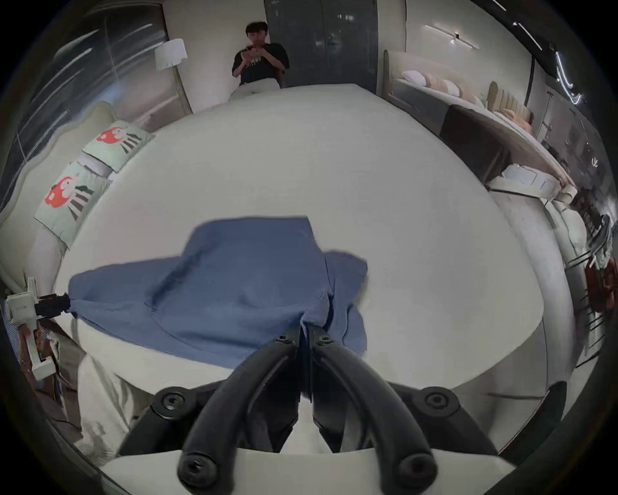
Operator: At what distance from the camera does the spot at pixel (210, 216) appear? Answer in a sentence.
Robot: Looking through the camera, the spot at pixel (210, 216) is about 268 mm away.
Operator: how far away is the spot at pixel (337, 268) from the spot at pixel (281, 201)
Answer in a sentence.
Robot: The distance separating the spot at pixel (281, 201) and the spot at pixel (337, 268) is roughly 138 mm.
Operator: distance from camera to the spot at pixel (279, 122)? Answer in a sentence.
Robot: The spot at pixel (279, 122) has a depth from the camera of 475 mm.
